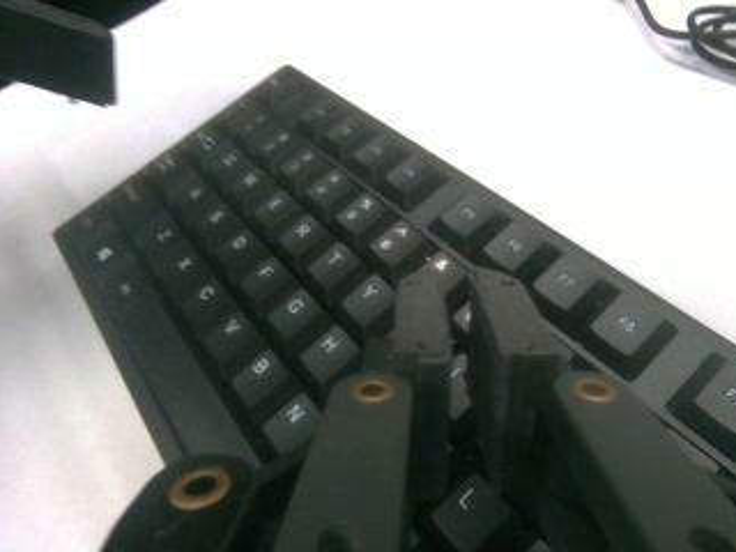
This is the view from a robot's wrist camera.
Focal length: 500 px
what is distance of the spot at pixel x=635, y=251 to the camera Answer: 156 millimeters.
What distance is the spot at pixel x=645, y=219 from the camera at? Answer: 162 millimeters.
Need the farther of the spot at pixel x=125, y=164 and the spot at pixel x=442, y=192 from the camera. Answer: The spot at pixel x=125, y=164.
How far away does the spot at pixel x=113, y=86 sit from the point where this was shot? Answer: 163 millimeters.
